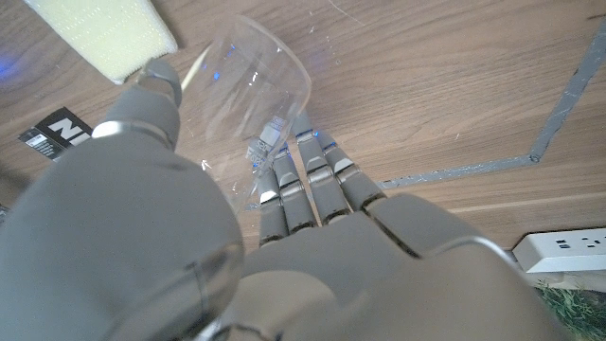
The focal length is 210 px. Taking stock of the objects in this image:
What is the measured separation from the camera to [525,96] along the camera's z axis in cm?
22.1

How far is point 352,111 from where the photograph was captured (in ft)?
0.81

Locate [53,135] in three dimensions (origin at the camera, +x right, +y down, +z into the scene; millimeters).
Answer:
(-292, -43, 254)

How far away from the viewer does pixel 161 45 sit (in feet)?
0.63

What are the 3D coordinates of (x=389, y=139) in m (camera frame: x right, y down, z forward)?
(0.117, -0.042, 0.271)

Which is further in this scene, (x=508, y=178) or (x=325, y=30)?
(x=508, y=178)

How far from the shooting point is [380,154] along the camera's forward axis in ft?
0.95

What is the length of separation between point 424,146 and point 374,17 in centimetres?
16.1

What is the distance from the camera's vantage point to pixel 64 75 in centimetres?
24.2

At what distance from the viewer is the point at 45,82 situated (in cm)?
25.0

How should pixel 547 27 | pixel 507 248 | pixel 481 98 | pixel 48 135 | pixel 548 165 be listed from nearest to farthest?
pixel 547 27, pixel 481 98, pixel 48 135, pixel 548 165, pixel 507 248

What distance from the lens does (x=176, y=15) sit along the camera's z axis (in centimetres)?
19.4

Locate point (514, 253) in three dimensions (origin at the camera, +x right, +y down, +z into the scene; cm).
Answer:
(43.3, 14.3, 42.4)

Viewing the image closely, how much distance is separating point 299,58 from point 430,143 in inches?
7.50

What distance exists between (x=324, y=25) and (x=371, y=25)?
4.2cm

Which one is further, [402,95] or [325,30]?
[402,95]

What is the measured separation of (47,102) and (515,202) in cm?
67.6

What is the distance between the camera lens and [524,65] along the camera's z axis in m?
0.20

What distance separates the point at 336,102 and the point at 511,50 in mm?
162

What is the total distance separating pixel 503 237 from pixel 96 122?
69.5cm

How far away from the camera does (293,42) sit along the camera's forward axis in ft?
0.66

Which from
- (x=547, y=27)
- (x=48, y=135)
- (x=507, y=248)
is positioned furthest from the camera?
(x=507, y=248)

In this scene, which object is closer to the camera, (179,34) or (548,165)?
(179,34)
